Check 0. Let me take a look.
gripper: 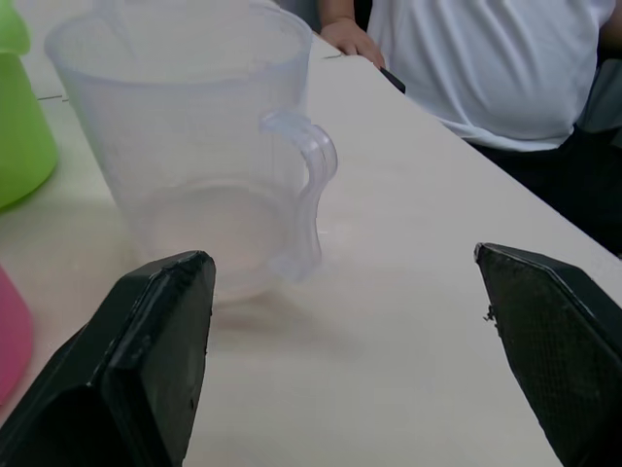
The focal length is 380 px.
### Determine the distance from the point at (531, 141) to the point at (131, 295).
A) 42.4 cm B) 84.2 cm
B

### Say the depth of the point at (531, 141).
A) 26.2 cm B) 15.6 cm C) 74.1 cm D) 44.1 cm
C

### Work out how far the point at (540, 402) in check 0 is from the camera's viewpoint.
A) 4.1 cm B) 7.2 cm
B

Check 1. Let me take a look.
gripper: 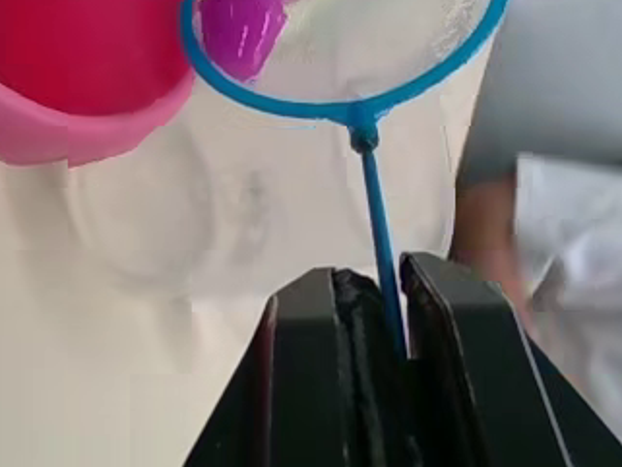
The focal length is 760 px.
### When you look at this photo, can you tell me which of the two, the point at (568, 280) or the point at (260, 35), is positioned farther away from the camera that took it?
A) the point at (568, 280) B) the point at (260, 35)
A

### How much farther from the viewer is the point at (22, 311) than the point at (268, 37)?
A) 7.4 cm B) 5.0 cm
A

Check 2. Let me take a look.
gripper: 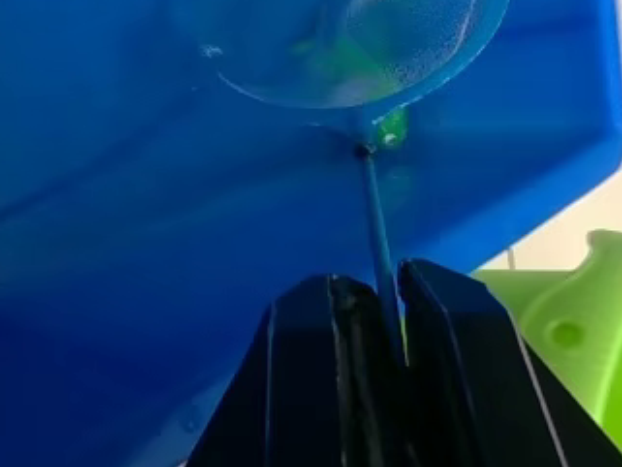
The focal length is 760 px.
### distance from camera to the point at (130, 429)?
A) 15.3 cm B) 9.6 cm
B

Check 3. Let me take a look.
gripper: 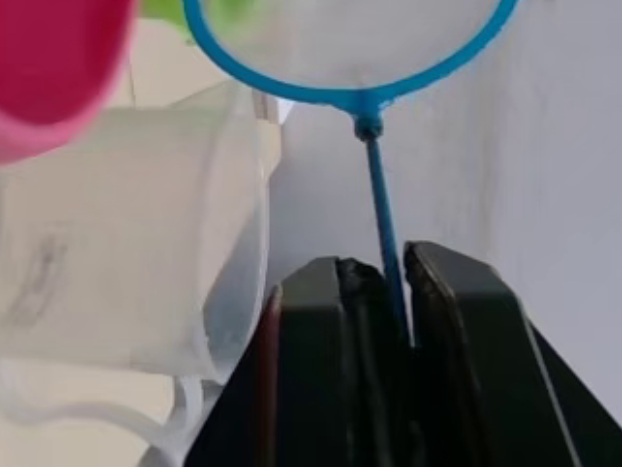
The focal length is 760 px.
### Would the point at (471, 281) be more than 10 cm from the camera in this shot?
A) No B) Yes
A

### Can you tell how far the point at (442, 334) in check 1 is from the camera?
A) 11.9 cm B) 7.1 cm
B

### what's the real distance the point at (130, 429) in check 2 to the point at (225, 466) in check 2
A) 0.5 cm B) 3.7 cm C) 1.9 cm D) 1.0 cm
B

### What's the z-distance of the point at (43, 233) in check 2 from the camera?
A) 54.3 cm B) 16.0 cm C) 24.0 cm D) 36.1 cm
B

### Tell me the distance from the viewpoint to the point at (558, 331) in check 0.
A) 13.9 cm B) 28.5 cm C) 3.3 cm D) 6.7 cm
D

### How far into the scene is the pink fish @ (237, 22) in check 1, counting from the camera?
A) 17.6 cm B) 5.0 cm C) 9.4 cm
A

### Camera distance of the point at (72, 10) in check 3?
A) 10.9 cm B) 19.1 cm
B

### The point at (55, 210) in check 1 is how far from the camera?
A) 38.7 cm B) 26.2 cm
B

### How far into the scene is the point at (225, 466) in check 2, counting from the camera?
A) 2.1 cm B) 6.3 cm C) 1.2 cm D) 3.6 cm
B

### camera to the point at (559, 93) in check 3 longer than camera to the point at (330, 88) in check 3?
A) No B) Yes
B

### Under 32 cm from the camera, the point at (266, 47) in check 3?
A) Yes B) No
A

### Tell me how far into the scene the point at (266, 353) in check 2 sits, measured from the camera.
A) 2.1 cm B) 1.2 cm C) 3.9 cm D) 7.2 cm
D

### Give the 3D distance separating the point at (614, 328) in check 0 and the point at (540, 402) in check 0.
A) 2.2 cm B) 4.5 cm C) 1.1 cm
A

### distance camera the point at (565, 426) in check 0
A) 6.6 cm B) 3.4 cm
A

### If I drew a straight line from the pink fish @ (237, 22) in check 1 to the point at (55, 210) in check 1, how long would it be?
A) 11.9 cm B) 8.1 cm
A

